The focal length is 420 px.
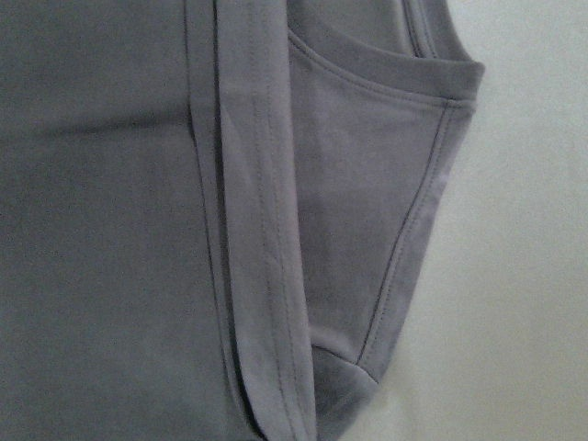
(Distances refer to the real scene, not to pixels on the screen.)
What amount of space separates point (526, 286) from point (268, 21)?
0.170 meters

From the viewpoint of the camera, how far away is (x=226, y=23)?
190 millimetres

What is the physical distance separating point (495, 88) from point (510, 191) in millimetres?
51

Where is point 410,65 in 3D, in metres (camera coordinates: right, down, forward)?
(0.054, -0.072, 0.200)

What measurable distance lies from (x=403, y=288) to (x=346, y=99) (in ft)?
0.296

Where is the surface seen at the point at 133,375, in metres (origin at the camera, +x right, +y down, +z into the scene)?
(-0.066, 0.064, 0.173)

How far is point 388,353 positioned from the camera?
187mm

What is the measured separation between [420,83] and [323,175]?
0.064 m

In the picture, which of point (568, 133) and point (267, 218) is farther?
point (568, 133)

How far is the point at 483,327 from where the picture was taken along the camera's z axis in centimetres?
19.4

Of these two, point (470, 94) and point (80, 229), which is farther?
point (470, 94)

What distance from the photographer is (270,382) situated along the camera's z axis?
17.4 cm

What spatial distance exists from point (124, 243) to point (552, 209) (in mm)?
199

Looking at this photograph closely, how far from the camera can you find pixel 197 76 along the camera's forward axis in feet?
0.617

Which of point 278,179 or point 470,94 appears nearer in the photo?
point 278,179

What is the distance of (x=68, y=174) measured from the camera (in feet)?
0.593

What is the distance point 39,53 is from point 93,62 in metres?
0.023

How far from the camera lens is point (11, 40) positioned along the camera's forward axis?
18.3 centimetres

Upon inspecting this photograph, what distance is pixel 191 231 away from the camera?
184mm

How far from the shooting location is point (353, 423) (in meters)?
0.182

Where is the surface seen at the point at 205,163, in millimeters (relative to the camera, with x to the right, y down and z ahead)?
(-39, -24, 186)
